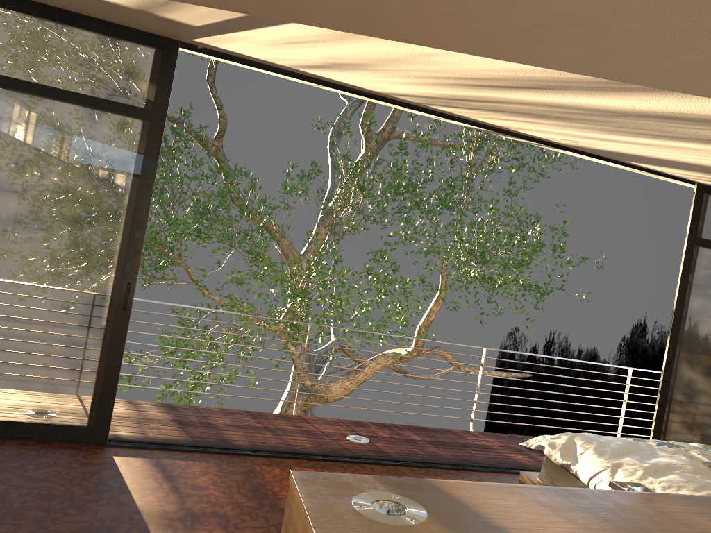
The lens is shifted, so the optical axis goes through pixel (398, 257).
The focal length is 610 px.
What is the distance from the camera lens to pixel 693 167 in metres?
3.98

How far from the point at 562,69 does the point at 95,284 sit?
2.95m

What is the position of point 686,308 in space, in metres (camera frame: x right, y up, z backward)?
(2.36, -0.42, -5.04)

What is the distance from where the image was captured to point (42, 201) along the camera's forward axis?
354cm

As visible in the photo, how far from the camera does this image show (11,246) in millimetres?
3502

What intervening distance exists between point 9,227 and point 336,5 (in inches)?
101

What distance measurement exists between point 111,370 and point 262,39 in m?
2.19

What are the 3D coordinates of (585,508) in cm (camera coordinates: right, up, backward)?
(40, -54, -131)

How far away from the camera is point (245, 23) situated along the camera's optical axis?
8.42 feet

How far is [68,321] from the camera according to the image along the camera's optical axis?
11.9 feet

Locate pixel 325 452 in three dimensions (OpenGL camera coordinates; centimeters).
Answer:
(-51, -136, -428)

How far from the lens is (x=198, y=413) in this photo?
15.3ft

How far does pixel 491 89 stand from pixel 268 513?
2.41 m

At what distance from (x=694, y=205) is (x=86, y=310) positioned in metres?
4.54

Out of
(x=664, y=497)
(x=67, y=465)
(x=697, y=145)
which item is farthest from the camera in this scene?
(x=67, y=465)

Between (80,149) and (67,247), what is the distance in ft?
1.90

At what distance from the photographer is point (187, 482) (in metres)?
3.40

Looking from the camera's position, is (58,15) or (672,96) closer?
(672,96)

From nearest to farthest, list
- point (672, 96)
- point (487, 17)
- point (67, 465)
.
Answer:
point (487, 17)
point (672, 96)
point (67, 465)

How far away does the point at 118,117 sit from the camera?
3.64m

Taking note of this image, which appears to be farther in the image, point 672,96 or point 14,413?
point 14,413

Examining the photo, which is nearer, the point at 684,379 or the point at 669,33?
the point at 669,33

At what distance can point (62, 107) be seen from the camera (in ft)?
11.6
